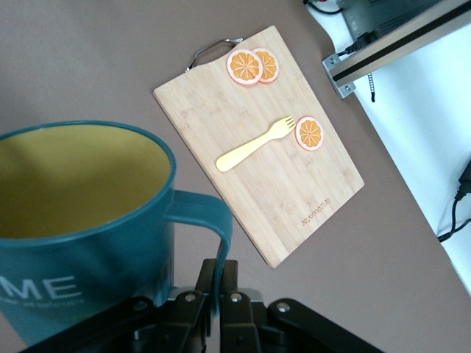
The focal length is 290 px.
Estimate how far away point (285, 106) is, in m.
0.477
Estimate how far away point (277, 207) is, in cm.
46.4
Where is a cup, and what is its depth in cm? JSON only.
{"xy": [92, 205], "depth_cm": 16.2}
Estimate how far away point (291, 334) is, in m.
0.101
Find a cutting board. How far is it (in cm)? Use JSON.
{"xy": [287, 187], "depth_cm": 47.2}
